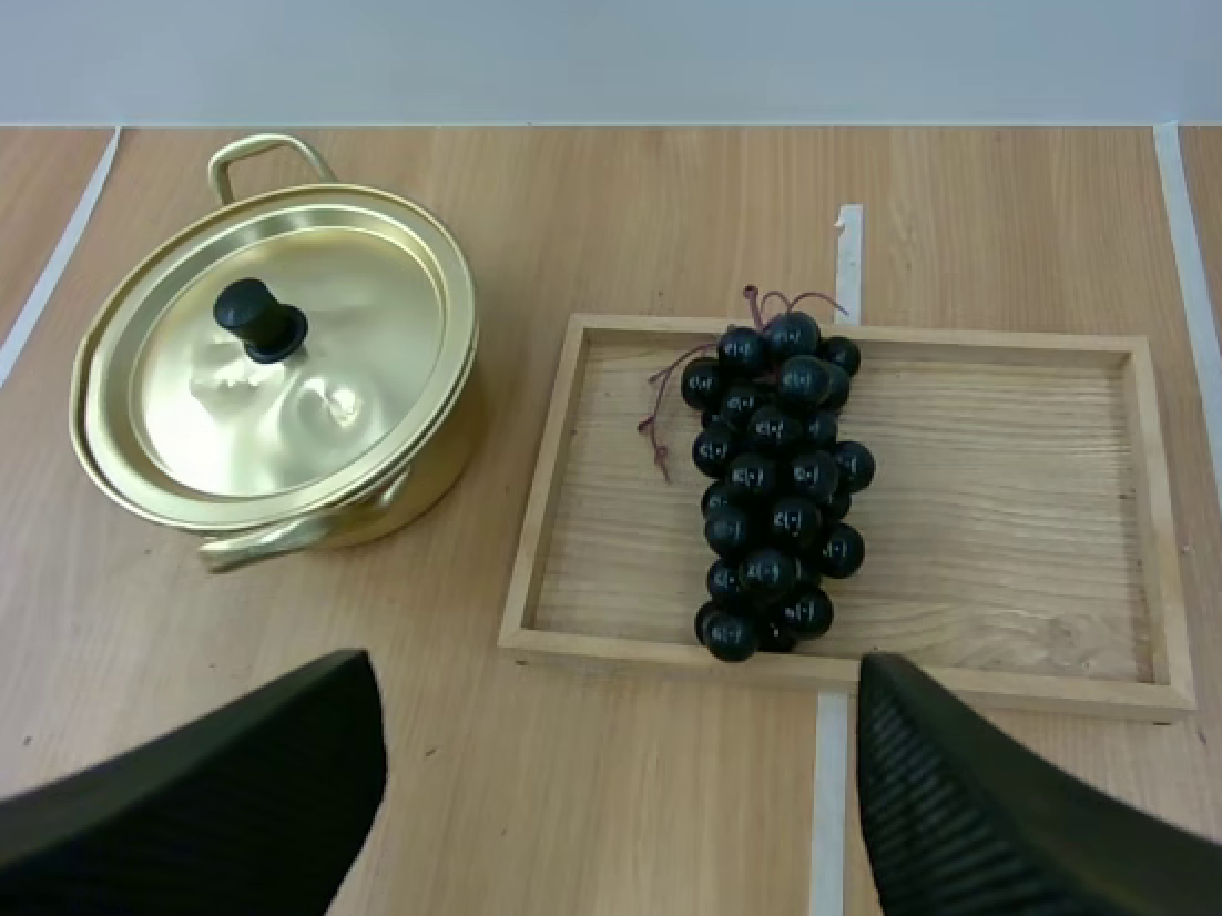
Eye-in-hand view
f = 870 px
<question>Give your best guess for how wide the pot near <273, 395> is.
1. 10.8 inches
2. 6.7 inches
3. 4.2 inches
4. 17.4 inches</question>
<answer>2</answer>
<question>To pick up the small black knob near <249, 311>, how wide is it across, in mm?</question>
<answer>20 millimetres</answer>
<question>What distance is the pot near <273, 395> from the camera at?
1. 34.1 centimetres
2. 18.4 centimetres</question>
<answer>1</answer>
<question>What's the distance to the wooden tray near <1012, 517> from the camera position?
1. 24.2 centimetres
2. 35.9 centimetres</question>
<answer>2</answer>
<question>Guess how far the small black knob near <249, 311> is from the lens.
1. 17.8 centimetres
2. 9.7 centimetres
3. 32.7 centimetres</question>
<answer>3</answer>
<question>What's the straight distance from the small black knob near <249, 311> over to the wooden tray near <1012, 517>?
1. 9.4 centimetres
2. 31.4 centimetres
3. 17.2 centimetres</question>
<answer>2</answer>
